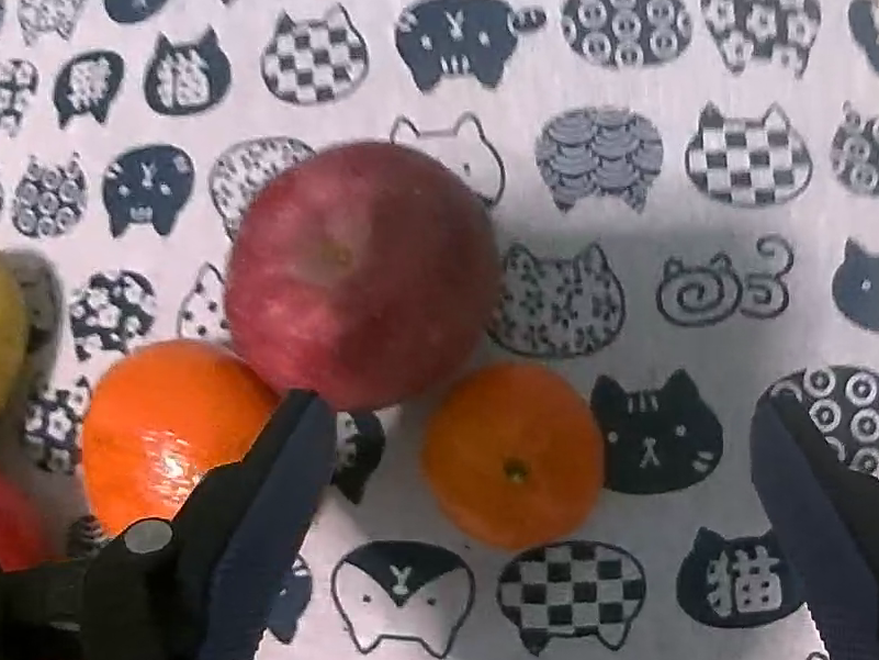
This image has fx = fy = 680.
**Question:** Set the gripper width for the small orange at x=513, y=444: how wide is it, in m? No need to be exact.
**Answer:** 0.04 m wide.

